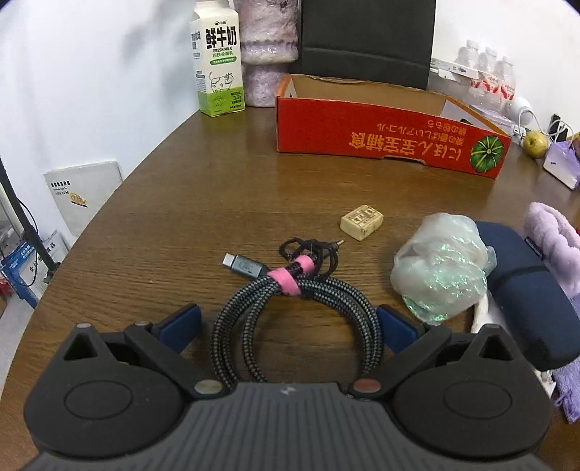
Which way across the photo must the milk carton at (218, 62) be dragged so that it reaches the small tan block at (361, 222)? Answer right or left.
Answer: right
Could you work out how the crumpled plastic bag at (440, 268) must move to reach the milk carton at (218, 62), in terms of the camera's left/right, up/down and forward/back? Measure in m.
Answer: left: 0.208 meters, up: 0.332 meters and forward: 0.260 meters
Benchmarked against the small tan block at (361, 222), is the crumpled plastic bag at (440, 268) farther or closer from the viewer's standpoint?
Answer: closer
